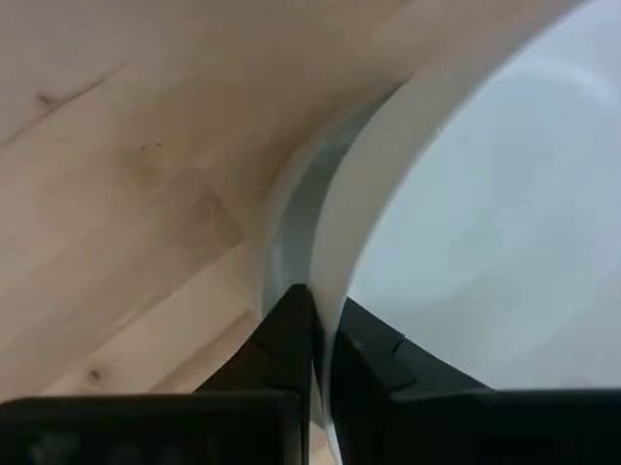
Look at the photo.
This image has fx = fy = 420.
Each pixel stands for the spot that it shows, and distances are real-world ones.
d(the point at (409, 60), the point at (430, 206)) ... 4.0 in.
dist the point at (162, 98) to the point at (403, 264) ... 4.5 in.
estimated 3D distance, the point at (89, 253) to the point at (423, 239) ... 5.2 in.
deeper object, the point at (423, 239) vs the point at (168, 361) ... The point at (168, 361).
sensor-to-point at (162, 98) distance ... 6.5 in.
